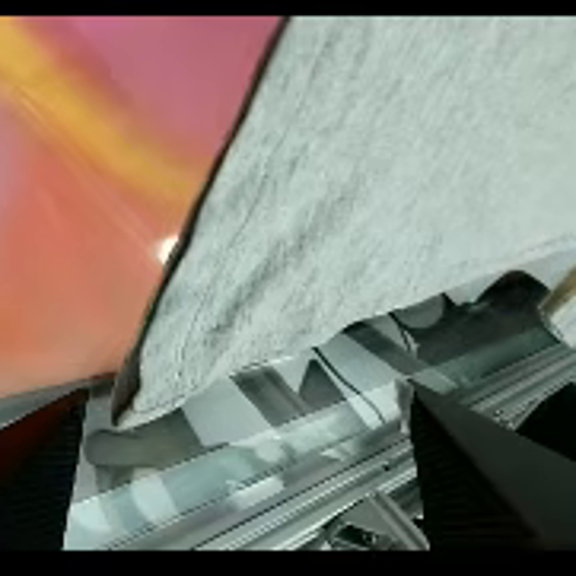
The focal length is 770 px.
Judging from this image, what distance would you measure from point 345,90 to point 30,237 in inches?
3.18

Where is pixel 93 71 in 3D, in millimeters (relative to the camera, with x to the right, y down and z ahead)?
(-33, -37, 128)

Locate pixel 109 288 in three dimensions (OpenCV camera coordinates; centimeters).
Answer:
(-4.1, 0.0, 17.3)

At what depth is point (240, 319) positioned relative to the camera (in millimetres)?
227

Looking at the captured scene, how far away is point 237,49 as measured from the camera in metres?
0.15

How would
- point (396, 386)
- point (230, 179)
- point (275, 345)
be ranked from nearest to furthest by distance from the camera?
point (230, 179) → point (275, 345) → point (396, 386)

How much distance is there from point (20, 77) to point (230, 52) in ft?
0.14

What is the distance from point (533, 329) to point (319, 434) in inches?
9.30

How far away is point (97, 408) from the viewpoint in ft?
0.69

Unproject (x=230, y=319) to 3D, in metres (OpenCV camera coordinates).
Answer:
(-0.017, 0.009, 0.223)

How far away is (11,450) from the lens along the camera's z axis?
123 millimetres

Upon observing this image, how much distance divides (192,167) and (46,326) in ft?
0.16

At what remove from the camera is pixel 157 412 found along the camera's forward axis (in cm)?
23.3

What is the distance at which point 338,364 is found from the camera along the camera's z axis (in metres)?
0.33

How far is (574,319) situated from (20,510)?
1.800ft

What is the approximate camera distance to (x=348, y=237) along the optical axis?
0.775 feet

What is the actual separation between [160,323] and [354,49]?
83 mm

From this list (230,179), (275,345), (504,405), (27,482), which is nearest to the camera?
(27,482)

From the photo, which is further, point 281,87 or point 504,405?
point 504,405

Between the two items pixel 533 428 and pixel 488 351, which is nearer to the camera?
pixel 488 351

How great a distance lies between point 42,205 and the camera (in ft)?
0.46

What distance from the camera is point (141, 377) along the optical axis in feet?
0.69

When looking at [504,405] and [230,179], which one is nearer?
[230,179]
